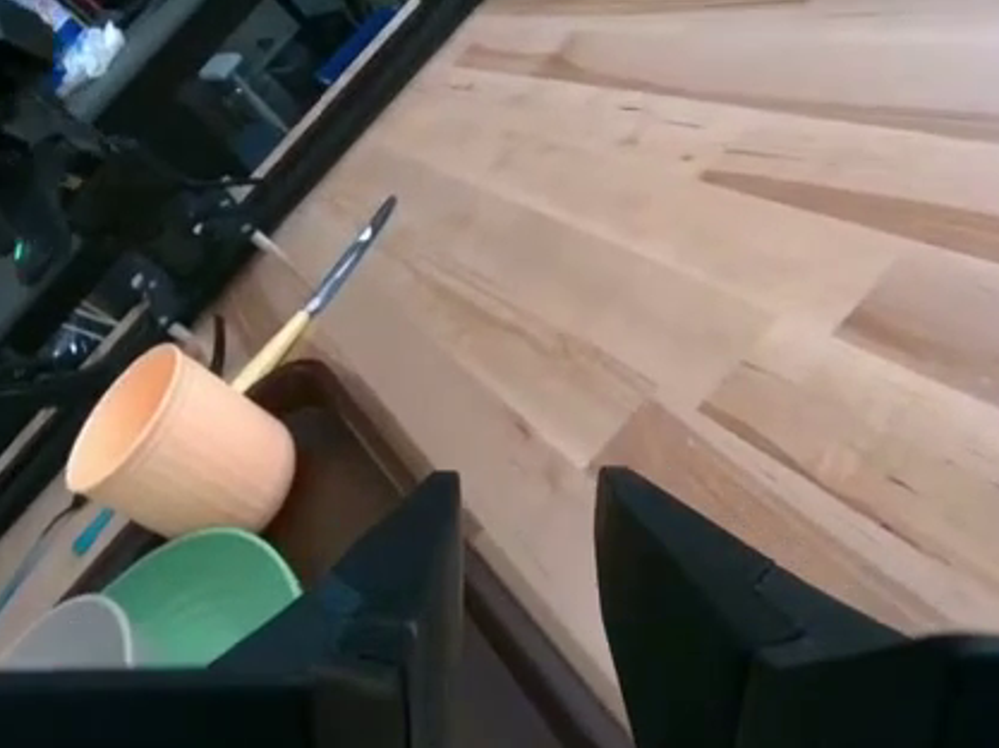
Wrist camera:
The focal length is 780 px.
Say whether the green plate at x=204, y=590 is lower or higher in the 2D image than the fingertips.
In the 2D image, the green plate at x=204, y=590 appears lower than the fingertips.
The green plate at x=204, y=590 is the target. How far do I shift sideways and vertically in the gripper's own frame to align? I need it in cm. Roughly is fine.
The sideways and vertical offset from the gripper's axis to the green plate at x=204, y=590 is 13 cm left and 18 cm down.
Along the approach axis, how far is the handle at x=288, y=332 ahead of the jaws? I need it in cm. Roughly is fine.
Counting only the direction the gripper points, the handle at x=288, y=332 is ahead of the jaw tips by 41 cm.
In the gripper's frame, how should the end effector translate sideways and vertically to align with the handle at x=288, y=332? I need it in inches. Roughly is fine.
The sideways and vertical offset from the gripper's axis to the handle at x=288, y=332 is 5 in left and 4 in down.
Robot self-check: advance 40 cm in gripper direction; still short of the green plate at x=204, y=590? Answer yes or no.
No
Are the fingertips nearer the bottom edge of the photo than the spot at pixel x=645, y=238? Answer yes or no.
Yes.
